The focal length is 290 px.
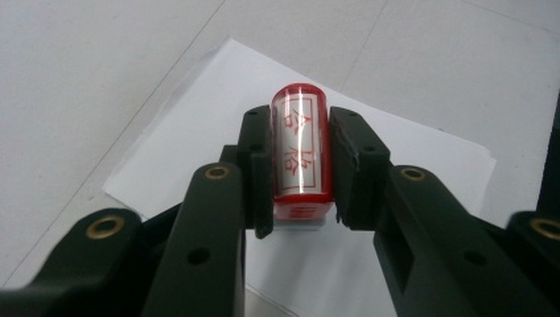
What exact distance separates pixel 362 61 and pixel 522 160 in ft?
0.318

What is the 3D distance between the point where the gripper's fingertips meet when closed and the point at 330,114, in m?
0.020

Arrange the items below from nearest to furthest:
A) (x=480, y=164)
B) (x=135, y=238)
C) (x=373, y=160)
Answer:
1. (x=135, y=238)
2. (x=373, y=160)
3. (x=480, y=164)

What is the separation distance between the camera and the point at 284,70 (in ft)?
0.528

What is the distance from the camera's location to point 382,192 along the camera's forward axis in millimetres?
84

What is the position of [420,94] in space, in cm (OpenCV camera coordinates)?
(7.8, -3.5, 15.8)

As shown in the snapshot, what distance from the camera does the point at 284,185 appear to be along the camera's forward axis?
0.101 metres

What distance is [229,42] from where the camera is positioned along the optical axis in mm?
168

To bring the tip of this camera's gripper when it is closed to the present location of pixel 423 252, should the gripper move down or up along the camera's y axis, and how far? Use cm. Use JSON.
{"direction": "down", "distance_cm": 2.4}

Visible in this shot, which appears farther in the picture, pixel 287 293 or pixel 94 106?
pixel 94 106

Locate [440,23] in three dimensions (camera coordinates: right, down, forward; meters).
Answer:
(0.099, -0.084, 0.175)

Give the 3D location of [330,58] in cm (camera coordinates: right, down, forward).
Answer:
(2.9, -5.8, 16.5)

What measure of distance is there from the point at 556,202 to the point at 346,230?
0.104 metres

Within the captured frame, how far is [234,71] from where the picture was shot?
0.528 feet

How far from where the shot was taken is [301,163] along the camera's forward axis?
4.01 inches

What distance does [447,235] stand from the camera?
5.8 cm

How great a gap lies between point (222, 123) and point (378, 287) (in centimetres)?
10.7

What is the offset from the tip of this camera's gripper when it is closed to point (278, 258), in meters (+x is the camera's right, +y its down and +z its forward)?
(-0.006, 0.049, 0.020)

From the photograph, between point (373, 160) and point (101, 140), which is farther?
point (101, 140)

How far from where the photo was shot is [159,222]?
7.4 cm

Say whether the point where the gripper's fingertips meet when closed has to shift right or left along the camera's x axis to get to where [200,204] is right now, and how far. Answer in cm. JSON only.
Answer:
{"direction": "left", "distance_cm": 2.3}

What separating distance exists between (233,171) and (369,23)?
14.5 centimetres

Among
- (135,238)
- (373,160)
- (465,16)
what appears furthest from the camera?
(465,16)

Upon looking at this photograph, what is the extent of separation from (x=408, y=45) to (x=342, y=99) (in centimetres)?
5.7

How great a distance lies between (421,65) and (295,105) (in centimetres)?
10.0

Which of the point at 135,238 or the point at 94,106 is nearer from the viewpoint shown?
the point at 135,238

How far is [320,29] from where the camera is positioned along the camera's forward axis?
0.565 feet
